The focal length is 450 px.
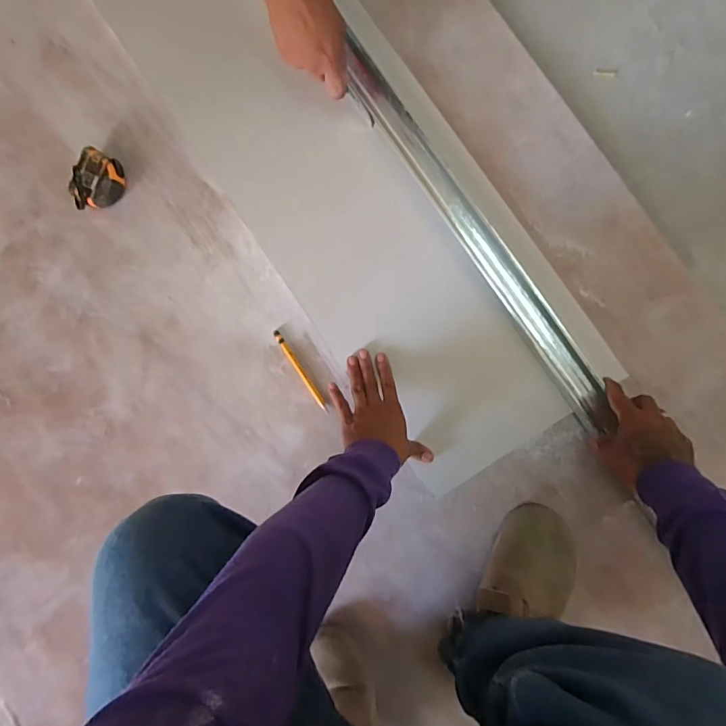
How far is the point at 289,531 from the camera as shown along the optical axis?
360mm

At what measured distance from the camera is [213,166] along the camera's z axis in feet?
2.209

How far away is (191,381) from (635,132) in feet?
2.422

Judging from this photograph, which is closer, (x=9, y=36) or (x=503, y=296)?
(x=503, y=296)

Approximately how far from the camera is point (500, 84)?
0.635 metres

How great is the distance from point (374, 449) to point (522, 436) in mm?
242

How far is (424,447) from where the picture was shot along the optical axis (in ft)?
2.052

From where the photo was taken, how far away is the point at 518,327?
0.614 metres

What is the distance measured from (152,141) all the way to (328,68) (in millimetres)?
306

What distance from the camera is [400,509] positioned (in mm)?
646

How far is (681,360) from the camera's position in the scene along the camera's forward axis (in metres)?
0.610

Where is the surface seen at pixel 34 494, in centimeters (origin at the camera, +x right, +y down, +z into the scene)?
(-51.1, 20.5, 69.8)

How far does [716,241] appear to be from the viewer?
0.627 meters

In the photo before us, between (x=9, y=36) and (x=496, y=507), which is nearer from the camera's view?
(x=496, y=507)

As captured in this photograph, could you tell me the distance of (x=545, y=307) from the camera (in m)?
0.609

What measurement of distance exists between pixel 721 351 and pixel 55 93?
1.050 metres

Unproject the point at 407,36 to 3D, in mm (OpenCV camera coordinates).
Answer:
(65, -471, 645)

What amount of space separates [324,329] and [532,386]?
0.304 metres

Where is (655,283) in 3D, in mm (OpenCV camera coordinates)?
(399, -109, 612)

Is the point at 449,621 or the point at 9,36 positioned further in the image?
the point at 9,36

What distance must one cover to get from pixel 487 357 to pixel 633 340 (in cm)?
20.1
